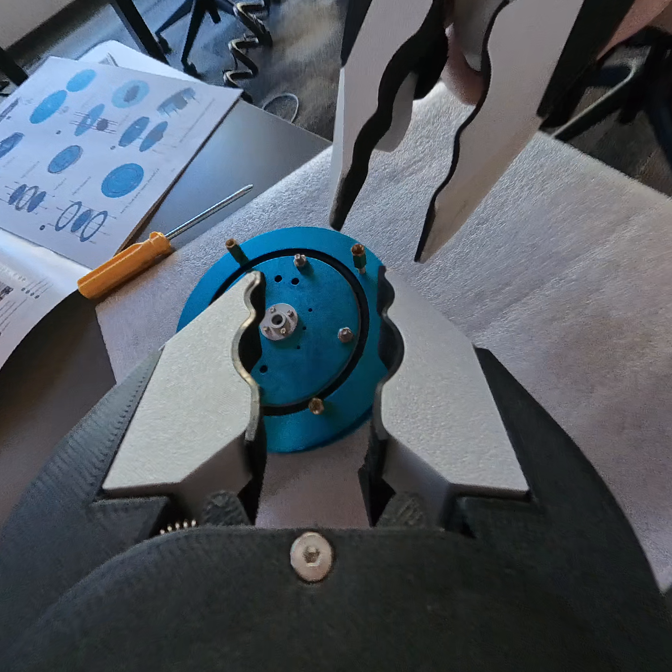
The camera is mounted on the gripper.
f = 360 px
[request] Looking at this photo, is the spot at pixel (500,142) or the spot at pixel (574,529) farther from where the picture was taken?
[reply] the spot at pixel (500,142)
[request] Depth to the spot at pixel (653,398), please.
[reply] 15.9 centimeters
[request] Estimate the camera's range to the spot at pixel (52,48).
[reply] 203.9 centimeters
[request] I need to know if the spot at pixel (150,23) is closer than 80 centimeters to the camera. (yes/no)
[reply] no
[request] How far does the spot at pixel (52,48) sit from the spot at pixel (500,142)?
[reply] 317.6 centimeters
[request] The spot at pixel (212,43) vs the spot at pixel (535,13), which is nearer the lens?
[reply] the spot at pixel (535,13)
